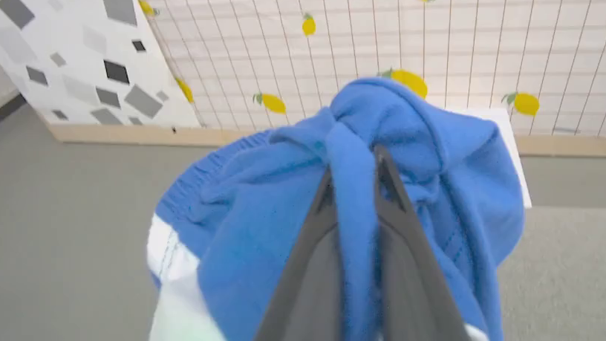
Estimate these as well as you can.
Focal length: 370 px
### How far back from the lens is point (x=99, y=177) (metres)? Answer in JSON.
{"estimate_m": 1.117}

### From where this photo was taken, how far away is point (x=142, y=241) (metres)? Answer in JSON.
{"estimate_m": 0.917}

### Point (x=99, y=177) from point (x=297, y=112), distance (metres)? Answer in JSON.
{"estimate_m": 0.627}

### how far between point (x=270, y=63) and point (x=27, y=107)
(in metres) Answer in JSON.
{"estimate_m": 1.183}

### Does the camera see point (x=297, y=112) from a shorter distance than point (x=27, y=107)? Answer in JSON.
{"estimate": true}

